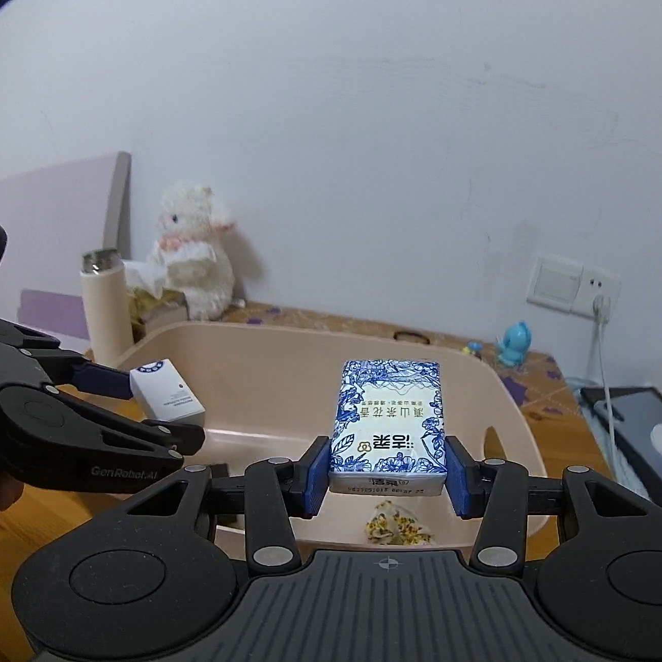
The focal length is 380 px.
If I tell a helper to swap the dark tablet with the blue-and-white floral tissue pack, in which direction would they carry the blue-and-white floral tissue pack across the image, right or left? right
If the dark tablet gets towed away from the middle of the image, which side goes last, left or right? left
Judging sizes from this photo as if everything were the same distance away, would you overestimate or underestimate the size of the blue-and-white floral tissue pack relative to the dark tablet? overestimate
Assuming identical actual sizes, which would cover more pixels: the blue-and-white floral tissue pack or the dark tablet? the blue-and-white floral tissue pack
